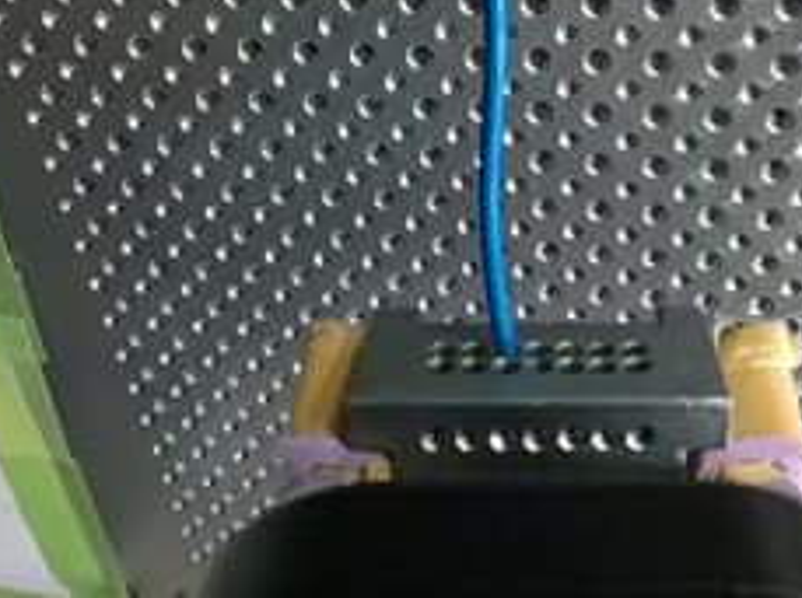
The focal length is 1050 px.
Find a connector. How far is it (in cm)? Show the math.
Position in the image: (534, 407)
Edges: (348, 397), (722, 393)
Apparent size = √((722 - 348)² + (397 - 393)²) = 374 px
True size ≈ 4.0 cm
Depth = focal length × true size / apparent size = 1050 × 4.0 / 374 = 11.2 cm
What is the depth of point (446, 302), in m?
0.416
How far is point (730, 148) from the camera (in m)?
0.357
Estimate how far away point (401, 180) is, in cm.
38.5
